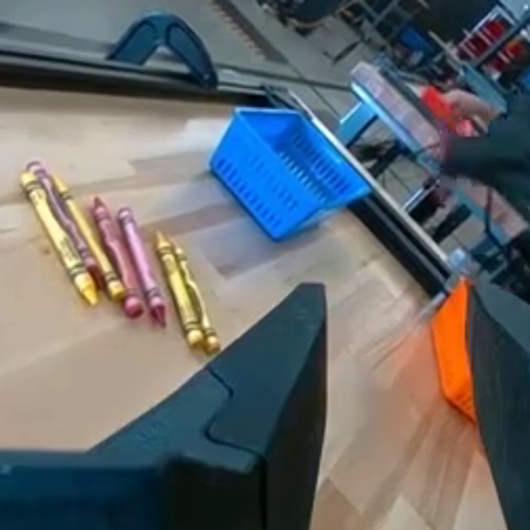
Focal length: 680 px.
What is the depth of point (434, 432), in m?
0.53
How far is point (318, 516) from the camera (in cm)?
35.8
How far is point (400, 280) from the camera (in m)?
0.73
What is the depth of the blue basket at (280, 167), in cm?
54.6
